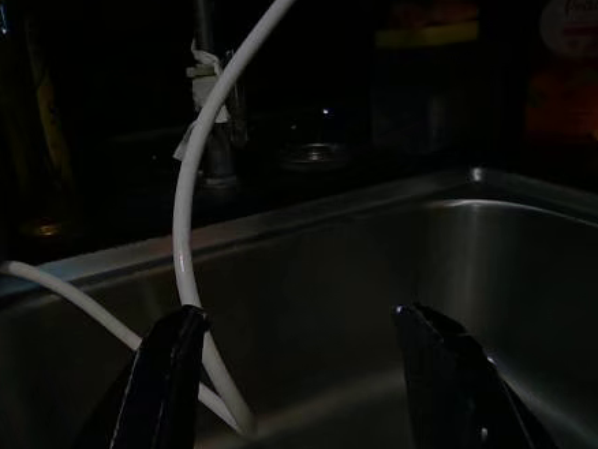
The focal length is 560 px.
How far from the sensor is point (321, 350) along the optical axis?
0.501 m

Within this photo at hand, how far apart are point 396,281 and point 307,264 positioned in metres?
0.097

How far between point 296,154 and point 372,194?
85mm

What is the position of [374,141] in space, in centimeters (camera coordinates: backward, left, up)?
(-59.4, -7.8, 8.6)

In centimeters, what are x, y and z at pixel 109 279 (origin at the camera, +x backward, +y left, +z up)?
(-40.5, 14.1, -4.1)

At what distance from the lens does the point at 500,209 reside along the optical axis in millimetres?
518

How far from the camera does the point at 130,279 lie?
16.14 inches

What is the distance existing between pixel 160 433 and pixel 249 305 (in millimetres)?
390

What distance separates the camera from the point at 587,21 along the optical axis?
515 millimetres

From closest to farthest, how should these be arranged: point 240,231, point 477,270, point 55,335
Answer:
point 55,335 < point 240,231 < point 477,270

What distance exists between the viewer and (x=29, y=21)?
0.382m

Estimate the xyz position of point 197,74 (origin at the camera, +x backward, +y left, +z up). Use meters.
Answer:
(-0.454, 0.083, 0.121)

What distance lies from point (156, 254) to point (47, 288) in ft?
0.273

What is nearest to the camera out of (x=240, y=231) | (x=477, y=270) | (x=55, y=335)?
(x=55, y=335)

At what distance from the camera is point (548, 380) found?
511 mm

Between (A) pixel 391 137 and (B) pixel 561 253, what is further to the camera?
(A) pixel 391 137

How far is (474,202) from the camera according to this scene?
525 mm

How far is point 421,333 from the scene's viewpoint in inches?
3.93

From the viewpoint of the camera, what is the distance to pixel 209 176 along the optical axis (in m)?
0.491

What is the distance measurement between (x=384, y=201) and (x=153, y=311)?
0.750 ft

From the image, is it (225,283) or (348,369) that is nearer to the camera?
(225,283)

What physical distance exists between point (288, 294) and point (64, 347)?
0.183 meters

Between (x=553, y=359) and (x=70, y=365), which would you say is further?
(x=553, y=359)
